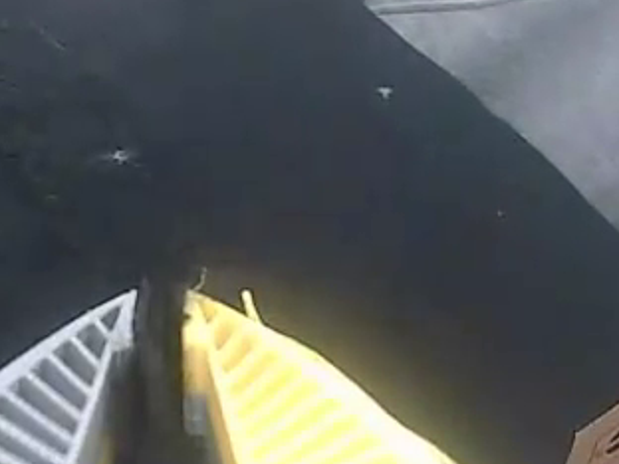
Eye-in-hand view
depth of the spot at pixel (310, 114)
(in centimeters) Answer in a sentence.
The spot at pixel (310, 114) has a depth from the camera of 37.8 cm.

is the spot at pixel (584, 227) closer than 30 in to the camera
yes

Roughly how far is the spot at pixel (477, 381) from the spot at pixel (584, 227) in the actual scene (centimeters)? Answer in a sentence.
Taking depth into account, the spot at pixel (477, 381) and the spot at pixel (584, 227) are 15.4 cm apart.

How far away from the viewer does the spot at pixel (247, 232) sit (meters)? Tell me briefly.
The depth of the spot at pixel (247, 232) is 0.310 m.

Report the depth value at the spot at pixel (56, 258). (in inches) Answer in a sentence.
The camera is separated from the spot at pixel (56, 258) by 10.1 in.

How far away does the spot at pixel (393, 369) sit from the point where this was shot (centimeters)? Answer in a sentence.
The spot at pixel (393, 369) lies at roughly 31.0 cm from the camera.

